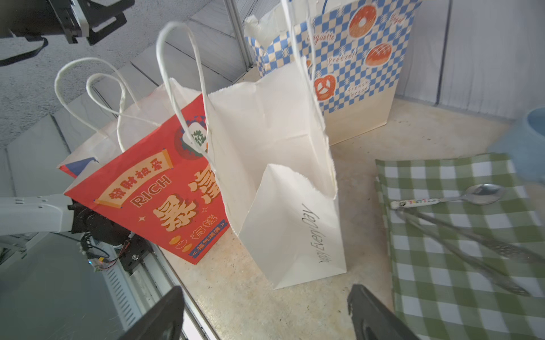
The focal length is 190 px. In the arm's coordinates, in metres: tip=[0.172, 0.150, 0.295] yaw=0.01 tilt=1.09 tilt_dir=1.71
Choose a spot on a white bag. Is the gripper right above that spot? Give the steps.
White bag: pixel (280, 176)
Where the gripper would land: (310, 313)
Offset right in the picture ≈ 0.000 m
Offset up in the picture ≈ 0.090 m
Picture right, in the arm's axes = (cos(yaw), sin(yaw)) = (cos(0.01), sin(0.01)) = (1.000, 0.010)
Picture up, in the arm's axes = (-sin(yaw), cos(yaw)) = (-0.010, 1.000)
Move = offset right × picture right + offset up × picture up = 0.000 × (1.000, 0.010) + 0.090 × (-0.010, 1.000) = (-0.001, 0.090) m
Target = tip + move = (0.172, 0.150) + (-0.001, 0.090) = (0.171, 0.240) m
Length of the move = √((-0.001)² + 0.090²) = 0.090 m
Lined up (within 0.02 m)? 0.090 ≥ 0.02, so no
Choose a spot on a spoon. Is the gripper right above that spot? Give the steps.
Spoon: pixel (478, 195)
Where the gripper would land: (310, 313)
Offset right in the picture ≈ 0.305 m
Offset up in the picture ≈ 0.158 m
Picture right, in the arm's axes = (cos(yaw), sin(yaw)) = (cos(0.01), sin(0.01)) = (1.000, 0.010)
Picture up, in the arm's axes = (-sin(yaw), cos(yaw)) = (-0.010, 1.000)
Move = offset right × picture right + offset up × picture up = 0.305 × (1.000, 0.010) + 0.158 × (-0.010, 1.000) = (0.303, 0.161) m
Target = tip + move = (0.172, 0.150) + (0.303, 0.161) = (0.475, 0.311) m
Length of the move = √(0.303² + 0.161²) = 0.343 m
Lined up (within 0.02 m)? 0.343 ≥ 0.02, so no
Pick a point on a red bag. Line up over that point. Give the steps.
Red bag: pixel (165, 194)
Where the gripper would land: (310, 313)
Offset right in the picture ≈ -0.193 m
Offset up in the picture ≈ 0.138 m
Picture right, in the arm's axes = (cos(yaw), sin(yaw)) = (cos(0.01), sin(0.01)) = (1.000, 0.010)
Picture up, in the arm's axes = (-sin(yaw), cos(yaw)) = (-0.010, 1.000)
Move = offset right × picture right + offset up × picture up = -0.193 × (1.000, 0.010) + 0.138 × (-0.010, 1.000) = (-0.194, 0.136) m
Target = tip + move = (0.172, 0.150) + (-0.194, 0.136) = (-0.022, 0.286) m
Length of the move = √((-0.194)² + 0.136²) = 0.237 m
Lined up to begin with (within 0.02 m)? 0.237 ≥ 0.02, so no
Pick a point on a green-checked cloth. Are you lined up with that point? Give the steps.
Green-checked cloth: pixel (455, 238)
Where the gripper would land: (310, 313)
Offset right in the picture ≈ 0.250 m
Offset up in the picture ≈ 0.098 m
Picture right, in the arm's axes = (cos(yaw), sin(yaw)) = (cos(0.01), sin(0.01)) = (1.000, 0.010)
Picture up, in the arm's axes = (-sin(yaw), cos(yaw)) = (-0.010, 1.000)
Move = offset right × picture right + offset up × picture up = 0.250 × (1.000, 0.010) + 0.098 × (-0.010, 1.000) = (0.249, 0.101) m
Target = tip + move = (0.172, 0.150) + (0.249, 0.101) = (0.421, 0.251) m
Length of the move = √(0.249² + 0.101²) = 0.269 m
Lined up (within 0.02 m)? 0.269 ≥ 0.02, so no
